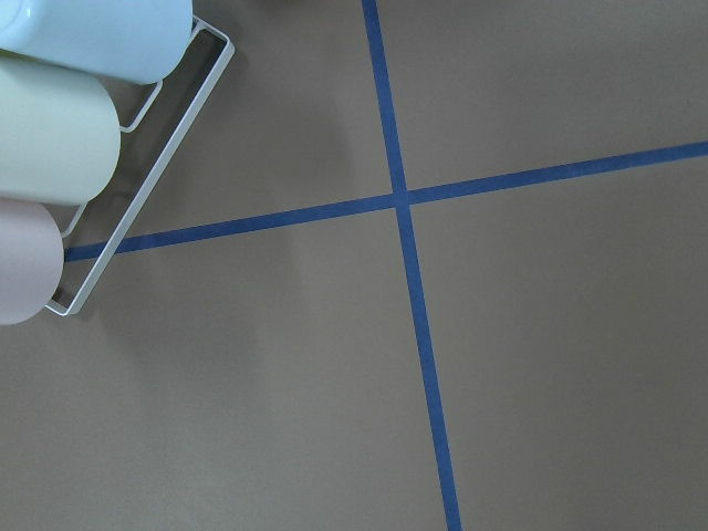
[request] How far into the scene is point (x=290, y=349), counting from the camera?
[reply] Approx. 36.5 centimetres.
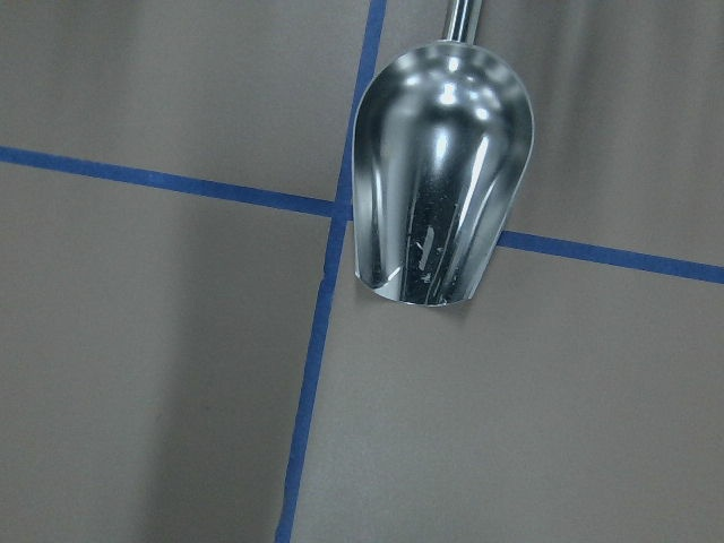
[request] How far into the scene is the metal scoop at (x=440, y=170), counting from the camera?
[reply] Approx. 29.0 centimetres.
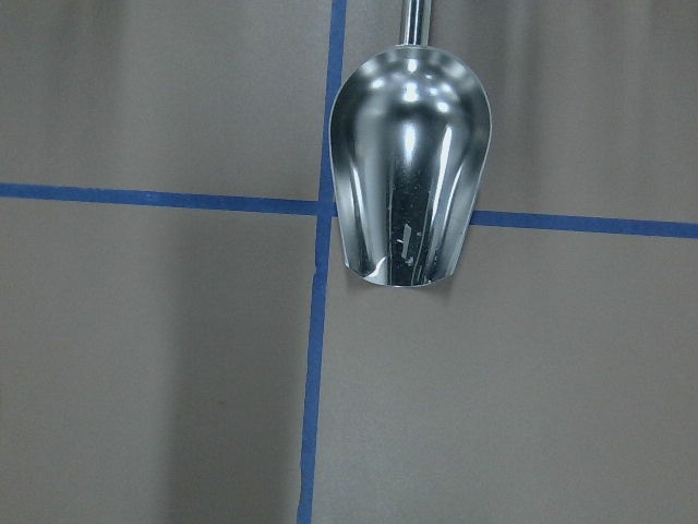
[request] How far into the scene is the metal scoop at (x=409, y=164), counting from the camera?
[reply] Approx. 30.8 centimetres.
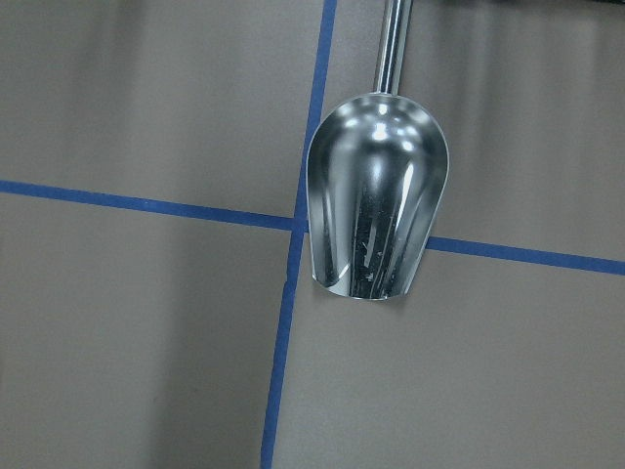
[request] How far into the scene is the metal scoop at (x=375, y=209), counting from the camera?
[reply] Approx. 31.7 centimetres.
